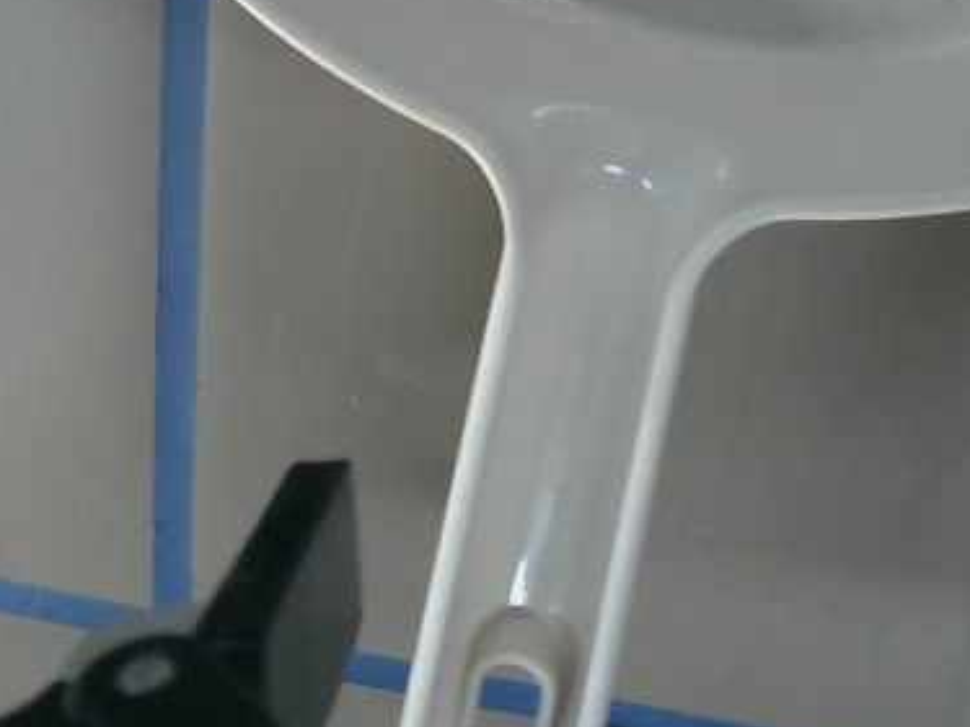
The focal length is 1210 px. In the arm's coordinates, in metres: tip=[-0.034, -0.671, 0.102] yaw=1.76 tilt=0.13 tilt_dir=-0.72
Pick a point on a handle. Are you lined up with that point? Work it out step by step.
Handle: pixel (614, 210)
Spot straight below the gripper: (743, 257)
Error right in the image ≈ -0.022 m
Error up in the image ≈ 0.020 m
Image right, in the arm's axes = (cos(yaw), sin(yaw)) = (cos(1.76), sin(1.76)) = (-0.188, 0.982)
Image up, in the arm's axes = (-sin(yaw), cos(yaw)) = (-0.982, -0.188)
Move = error right · image right + error up · image up = -0.022 · (-0.188, 0.982) + 0.020 · (-0.982, -0.188) = (-0.016, -0.025) m
Target = tip + move = (-0.034, -0.671) + (-0.016, -0.025) = (-0.050, -0.696) m
Length of the move = √((-0.016)² + (-0.025)²) = 0.030 m
Lined up (within 0.02 m)? 0.030 ≥ 0.02, so no
